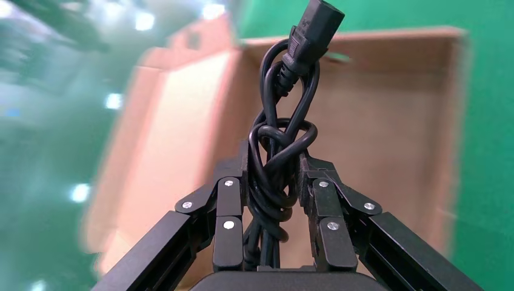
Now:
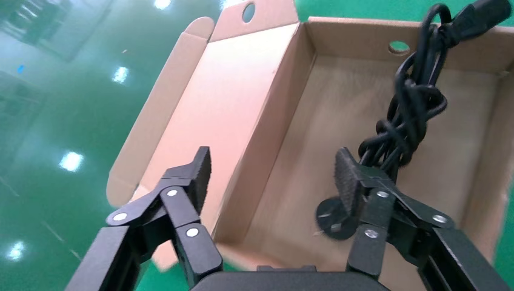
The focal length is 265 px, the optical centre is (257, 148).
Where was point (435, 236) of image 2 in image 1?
on the gripper
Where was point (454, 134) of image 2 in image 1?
[405, 141]
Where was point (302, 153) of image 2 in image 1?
hidden
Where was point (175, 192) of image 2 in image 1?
on the gripper
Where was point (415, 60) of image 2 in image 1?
moved
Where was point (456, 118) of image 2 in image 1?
[404, 123]
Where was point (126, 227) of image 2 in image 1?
on the gripper
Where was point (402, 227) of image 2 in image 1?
on the gripper
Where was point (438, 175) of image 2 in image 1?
[393, 186]
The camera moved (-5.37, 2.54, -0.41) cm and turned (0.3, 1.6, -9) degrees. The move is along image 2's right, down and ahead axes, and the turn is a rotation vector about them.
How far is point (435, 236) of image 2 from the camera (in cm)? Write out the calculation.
Match in image 1: it moves with the camera, so can't triangulate
Depth ≈ 9.4 cm
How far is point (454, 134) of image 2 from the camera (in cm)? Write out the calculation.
Match in image 1: (405, 141)
Lens distortion: small
Corrected for the turn = (405, 141) rotated by (-0.3, -1.6, 9) degrees = (395, 165)
Disparity in x = 395 − 454 = -59 px
Pixels from centre = 395 − 257 = 138 px
Depth = (focal length × move right − pixels from centre × move ahead) / disparity = (265 × (-5.37) − 138 × (-0.41)) / (-59) = (-1423.05 − (-56.58)) / (-59) = -1366.47 / (-59) = 23.2 cm
